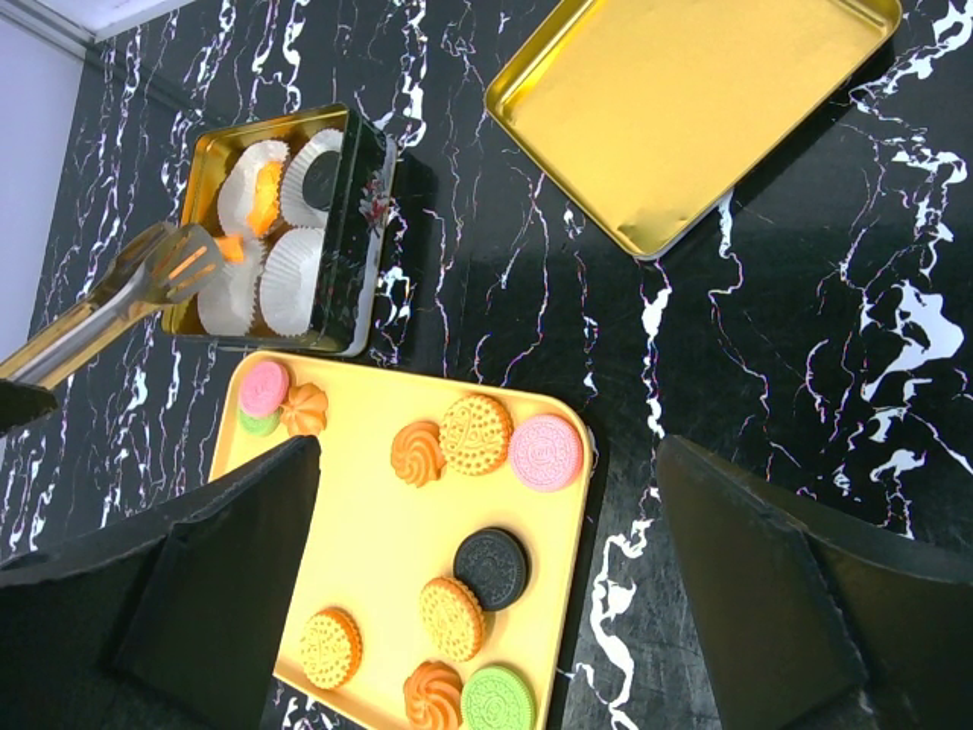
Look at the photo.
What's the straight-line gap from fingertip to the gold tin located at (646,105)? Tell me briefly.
11.3 inches away.
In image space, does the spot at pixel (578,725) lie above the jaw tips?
No.
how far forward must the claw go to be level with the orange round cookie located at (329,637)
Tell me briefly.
Around 1.4 inches to go.
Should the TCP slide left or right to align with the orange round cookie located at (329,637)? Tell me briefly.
Left, judging by the image.
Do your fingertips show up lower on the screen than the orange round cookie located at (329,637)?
No.
